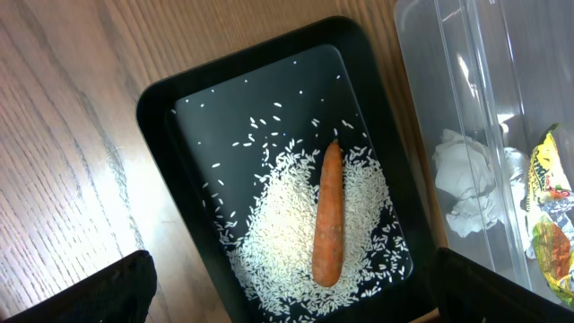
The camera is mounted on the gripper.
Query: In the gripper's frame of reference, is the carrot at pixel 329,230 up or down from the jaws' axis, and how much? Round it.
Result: 4 inches down
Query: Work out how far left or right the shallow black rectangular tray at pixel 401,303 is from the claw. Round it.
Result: 4 inches right
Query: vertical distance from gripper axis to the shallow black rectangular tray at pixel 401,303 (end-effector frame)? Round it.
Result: 7 inches down
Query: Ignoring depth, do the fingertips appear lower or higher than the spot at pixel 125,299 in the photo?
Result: higher
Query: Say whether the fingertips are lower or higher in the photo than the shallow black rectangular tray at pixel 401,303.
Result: higher
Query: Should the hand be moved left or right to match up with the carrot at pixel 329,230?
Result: right
